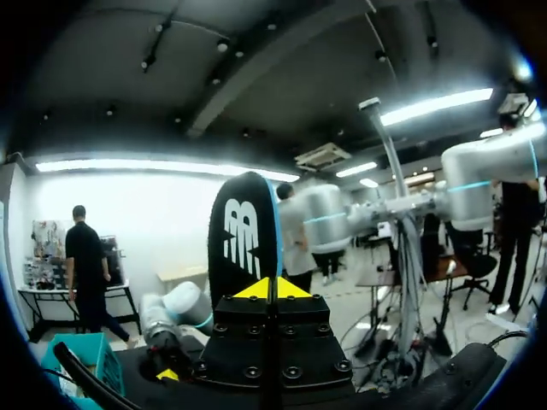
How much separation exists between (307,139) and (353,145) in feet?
4.012

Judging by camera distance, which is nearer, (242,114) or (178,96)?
(178,96)

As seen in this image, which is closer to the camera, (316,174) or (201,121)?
(201,121)

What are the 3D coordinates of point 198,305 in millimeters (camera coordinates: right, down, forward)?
(-187, 238, 374)

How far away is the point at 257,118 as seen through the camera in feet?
10.210

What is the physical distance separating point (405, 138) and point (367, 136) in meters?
1.020

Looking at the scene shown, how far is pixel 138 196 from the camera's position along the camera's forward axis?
236.4 centimetres

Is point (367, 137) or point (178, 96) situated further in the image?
point (367, 137)

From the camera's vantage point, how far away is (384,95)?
91.67 inches

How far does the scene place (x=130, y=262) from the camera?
2011 mm

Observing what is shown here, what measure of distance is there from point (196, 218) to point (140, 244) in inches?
44.85

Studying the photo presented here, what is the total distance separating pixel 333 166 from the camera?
4.685m

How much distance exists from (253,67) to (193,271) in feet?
9.460

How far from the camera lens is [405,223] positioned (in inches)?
23.24

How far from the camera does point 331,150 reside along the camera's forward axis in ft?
11.400

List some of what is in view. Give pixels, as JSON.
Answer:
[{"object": "insole", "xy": [244, 238]}]

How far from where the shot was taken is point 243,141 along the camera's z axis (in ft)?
12.392

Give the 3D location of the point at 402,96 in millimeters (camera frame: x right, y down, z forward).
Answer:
(2418, -2128, 2266)
